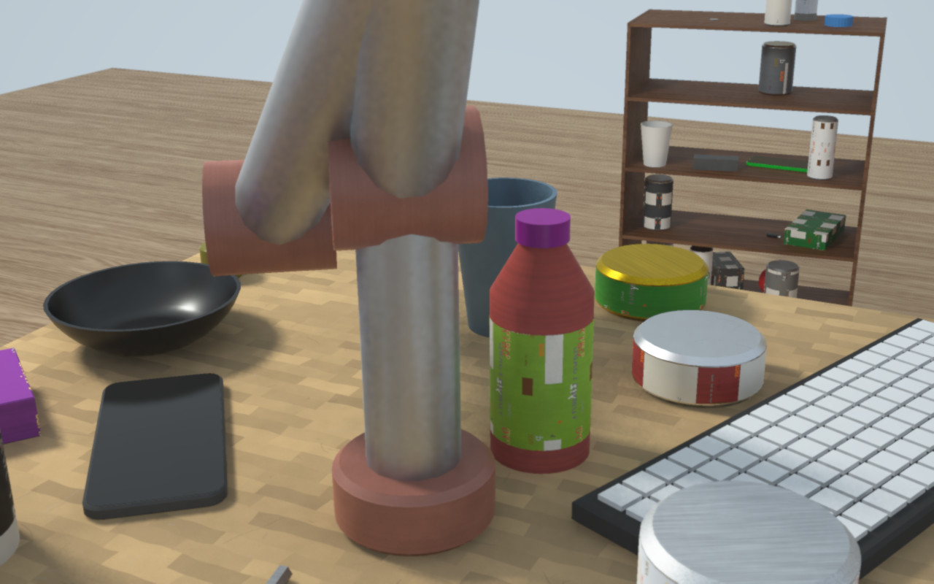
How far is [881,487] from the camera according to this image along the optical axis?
59.1 cm

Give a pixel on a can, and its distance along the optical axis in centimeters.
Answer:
(650, 281), 82.7 centimeters

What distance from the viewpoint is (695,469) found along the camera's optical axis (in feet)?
2.01

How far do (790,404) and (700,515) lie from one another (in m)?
0.30

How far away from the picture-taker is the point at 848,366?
72.6cm

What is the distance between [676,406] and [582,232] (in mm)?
3022

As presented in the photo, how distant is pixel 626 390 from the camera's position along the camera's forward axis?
73.5 cm

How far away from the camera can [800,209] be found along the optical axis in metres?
3.91

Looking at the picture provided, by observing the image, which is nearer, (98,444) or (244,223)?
(244,223)

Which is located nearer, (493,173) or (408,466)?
(408,466)

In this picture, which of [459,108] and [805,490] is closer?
[459,108]

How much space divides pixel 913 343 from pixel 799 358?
7.4 cm

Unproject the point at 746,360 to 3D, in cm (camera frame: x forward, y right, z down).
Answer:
(70.2, 17.3, 4.3)

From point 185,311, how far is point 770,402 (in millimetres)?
434

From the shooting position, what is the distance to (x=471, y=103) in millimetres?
5611

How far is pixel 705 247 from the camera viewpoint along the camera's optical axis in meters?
2.64

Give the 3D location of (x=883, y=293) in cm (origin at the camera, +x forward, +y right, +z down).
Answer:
(317.7, 116.9, 0.5)

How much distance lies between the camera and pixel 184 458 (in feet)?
2.11
